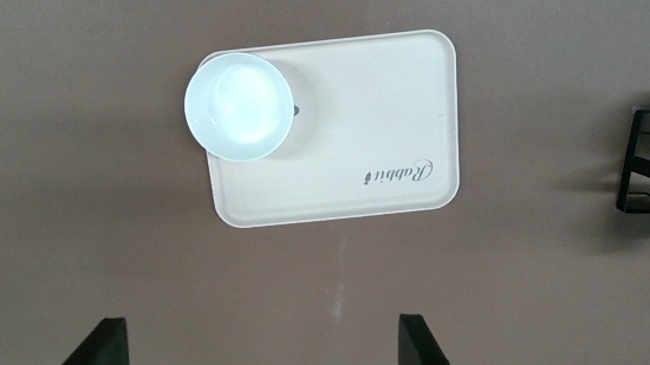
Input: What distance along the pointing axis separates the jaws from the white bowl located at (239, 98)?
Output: Around 37.7 cm.
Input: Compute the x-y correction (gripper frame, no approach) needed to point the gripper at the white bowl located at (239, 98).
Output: 5.4 cm to the left and 9.1 cm up.
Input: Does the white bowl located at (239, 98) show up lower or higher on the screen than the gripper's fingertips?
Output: Higher.
